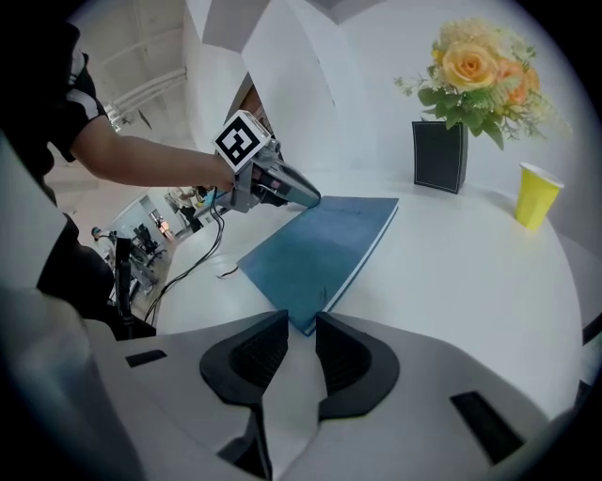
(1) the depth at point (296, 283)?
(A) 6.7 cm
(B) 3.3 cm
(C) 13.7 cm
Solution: (C)
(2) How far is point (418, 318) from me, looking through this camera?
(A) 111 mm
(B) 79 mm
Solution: (B)
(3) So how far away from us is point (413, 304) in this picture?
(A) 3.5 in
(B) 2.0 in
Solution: (A)
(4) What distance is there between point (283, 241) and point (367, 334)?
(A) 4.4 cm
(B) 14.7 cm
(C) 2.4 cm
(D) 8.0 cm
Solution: (B)
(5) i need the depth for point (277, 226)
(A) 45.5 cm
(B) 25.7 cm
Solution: (B)
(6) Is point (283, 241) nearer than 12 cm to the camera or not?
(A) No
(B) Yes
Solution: (A)
